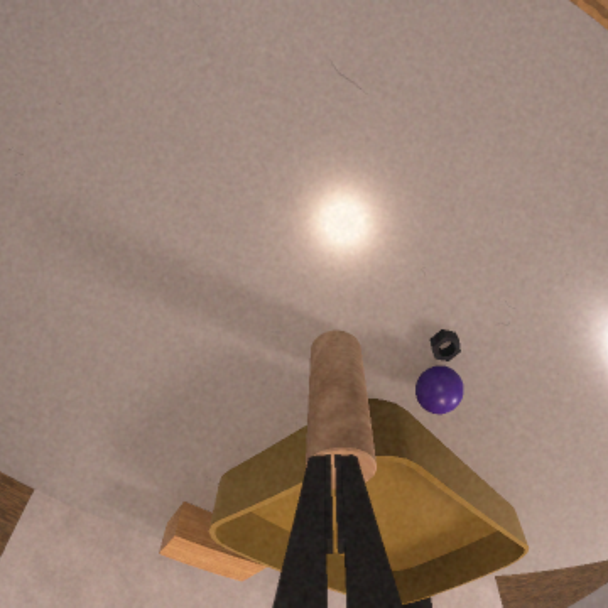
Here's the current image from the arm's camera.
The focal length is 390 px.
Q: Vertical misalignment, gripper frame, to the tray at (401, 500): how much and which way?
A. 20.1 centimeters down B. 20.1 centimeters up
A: A
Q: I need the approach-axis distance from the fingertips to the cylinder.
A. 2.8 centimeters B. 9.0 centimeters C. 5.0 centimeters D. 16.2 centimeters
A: C
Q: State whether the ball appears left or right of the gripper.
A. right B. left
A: A
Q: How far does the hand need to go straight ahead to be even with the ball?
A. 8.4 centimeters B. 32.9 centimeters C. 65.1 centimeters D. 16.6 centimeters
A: A
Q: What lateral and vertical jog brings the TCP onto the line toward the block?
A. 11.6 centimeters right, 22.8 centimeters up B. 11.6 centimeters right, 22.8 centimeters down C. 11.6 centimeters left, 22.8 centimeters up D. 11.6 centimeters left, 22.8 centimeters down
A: D
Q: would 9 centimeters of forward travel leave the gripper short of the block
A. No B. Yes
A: A
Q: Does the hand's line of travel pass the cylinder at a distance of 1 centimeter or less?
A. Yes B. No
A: B
